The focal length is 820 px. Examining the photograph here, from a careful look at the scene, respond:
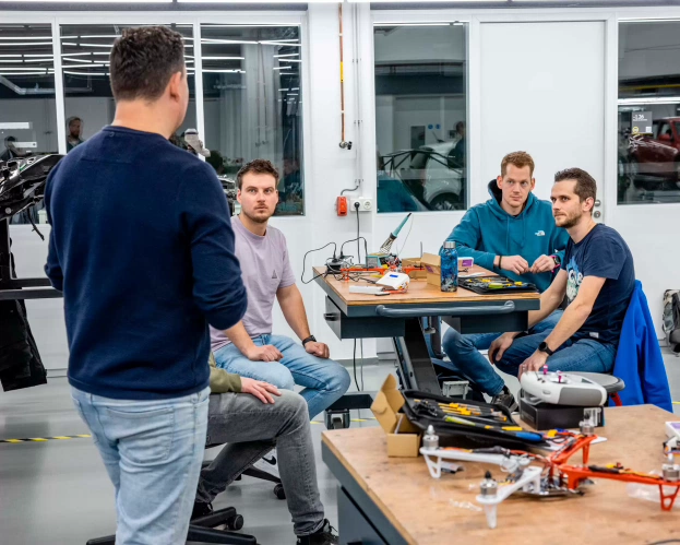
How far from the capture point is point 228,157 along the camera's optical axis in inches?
227

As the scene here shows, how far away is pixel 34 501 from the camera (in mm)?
3309

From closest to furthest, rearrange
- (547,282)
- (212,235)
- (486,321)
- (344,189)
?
(212,235) < (486,321) < (547,282) < (344,189)

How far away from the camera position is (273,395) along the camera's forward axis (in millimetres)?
2631

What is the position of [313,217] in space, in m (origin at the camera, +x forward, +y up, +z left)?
(5.57, 0.37, 0.18)

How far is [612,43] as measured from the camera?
5.77m

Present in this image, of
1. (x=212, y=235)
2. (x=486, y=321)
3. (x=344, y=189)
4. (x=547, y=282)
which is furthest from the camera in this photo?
(x=344, y=189)

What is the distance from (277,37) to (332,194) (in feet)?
3.81

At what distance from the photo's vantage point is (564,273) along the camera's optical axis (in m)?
3.40

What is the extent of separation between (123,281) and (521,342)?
227cm

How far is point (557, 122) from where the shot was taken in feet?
19.1

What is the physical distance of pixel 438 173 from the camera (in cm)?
588

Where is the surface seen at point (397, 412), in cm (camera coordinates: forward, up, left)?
(169, -29, -12)

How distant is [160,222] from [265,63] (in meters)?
4.32

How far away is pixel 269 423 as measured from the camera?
263 cm

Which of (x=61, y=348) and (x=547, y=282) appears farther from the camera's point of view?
(x=61, y=348)

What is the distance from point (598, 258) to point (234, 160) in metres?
3.26

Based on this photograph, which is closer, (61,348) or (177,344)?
(177,344)

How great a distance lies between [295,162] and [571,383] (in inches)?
165

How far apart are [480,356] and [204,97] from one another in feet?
9.61

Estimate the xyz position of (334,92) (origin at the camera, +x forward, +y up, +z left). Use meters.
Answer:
(5.50, 1.21, 0.04)

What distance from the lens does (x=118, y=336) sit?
163 centimetres

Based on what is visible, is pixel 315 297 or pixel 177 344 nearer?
pixel 177 344
